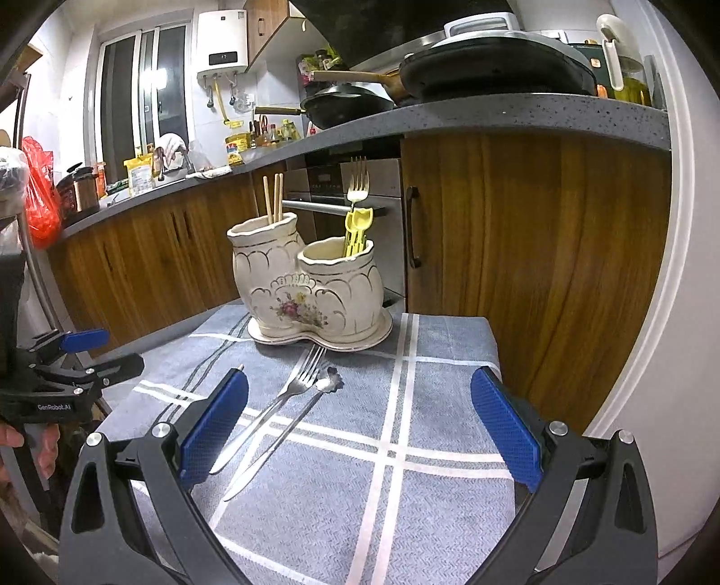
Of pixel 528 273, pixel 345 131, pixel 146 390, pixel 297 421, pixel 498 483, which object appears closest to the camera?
pixel 498 483

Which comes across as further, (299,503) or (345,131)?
(345,131)

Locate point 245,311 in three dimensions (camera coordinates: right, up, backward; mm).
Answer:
(-180, -27, -426)

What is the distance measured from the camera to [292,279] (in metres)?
0.283

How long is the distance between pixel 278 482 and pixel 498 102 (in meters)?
0.448

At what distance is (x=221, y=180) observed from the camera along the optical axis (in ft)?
3.815

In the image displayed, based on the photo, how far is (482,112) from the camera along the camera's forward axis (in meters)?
0.264

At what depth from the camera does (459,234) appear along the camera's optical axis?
0.411m

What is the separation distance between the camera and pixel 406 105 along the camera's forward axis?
62.7cm

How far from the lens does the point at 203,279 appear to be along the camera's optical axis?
1.273 meters

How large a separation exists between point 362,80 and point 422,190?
40.4 centimetres

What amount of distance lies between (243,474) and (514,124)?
44.9 centimetres

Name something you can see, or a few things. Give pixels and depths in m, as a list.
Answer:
- steel fork [280, 398]: 0.262 m
- grey checked cloth [431, 432]: 0.207 m
- grey counter [516, 116]: 0.231 m
- cream double-pot utensil holder [310, 284]: 0.272 m
- steel spoon [288, 428]: 0.227 m

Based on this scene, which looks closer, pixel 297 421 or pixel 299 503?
pixel 299 503

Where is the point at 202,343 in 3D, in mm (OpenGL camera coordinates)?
(-225, -70, -355)

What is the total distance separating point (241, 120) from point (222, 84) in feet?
1.183

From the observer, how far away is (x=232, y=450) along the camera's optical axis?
0.665ft

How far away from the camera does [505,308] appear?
379 millimetres
